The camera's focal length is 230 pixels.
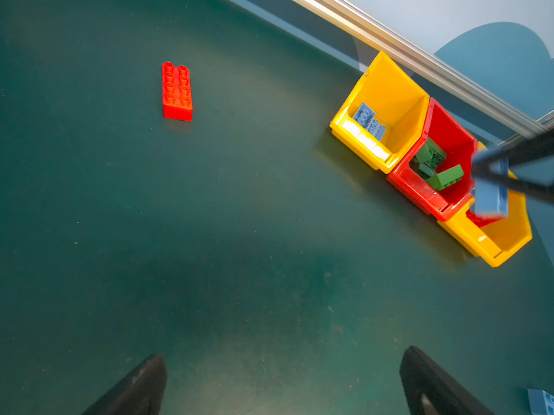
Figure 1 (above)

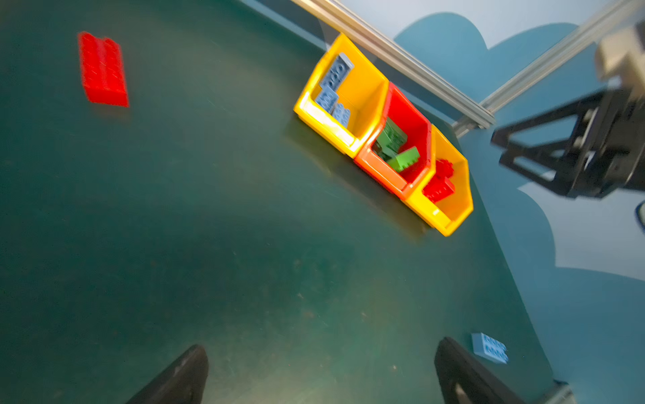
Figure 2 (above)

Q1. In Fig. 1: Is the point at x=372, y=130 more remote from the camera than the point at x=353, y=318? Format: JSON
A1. {"result": true}

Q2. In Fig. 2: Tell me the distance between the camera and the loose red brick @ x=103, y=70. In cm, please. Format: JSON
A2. {"result_cm": 22.7}

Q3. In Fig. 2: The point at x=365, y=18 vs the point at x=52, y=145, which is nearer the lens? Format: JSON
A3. {"result": "point at x=52, y=145"}

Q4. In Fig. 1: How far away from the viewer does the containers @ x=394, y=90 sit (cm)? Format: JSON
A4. {"result_cm": 44.8}

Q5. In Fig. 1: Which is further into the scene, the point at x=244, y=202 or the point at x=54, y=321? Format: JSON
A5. {"result": "point at x=244, y=202"}

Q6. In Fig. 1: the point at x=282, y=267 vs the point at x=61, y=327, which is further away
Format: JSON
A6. {"result": "point at x=282, y=267"}

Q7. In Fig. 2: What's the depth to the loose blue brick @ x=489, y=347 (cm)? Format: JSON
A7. {"result_cm": 40.7}

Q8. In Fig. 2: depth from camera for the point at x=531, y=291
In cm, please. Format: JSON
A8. {"result_cm": 59.7}

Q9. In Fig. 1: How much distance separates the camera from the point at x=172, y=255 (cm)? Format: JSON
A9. {"result_cm": 22.3}

